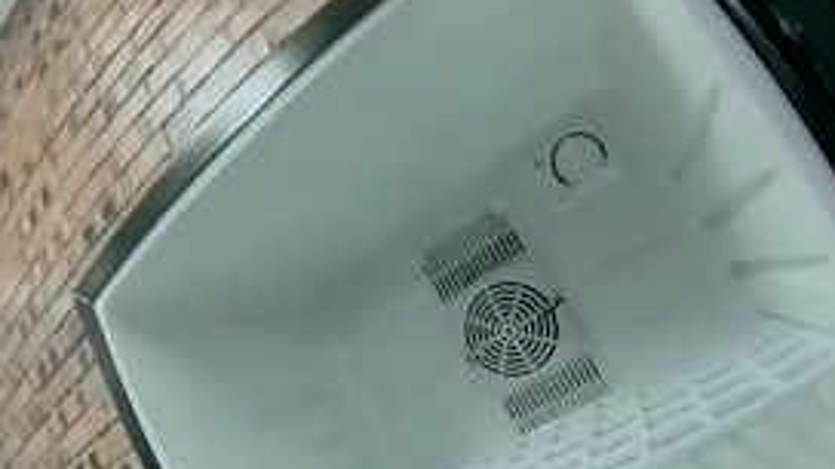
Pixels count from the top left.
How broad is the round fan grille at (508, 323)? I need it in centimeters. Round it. Approximately 8 centimeters.
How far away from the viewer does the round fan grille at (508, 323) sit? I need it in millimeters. Approximately 386 millimeters.
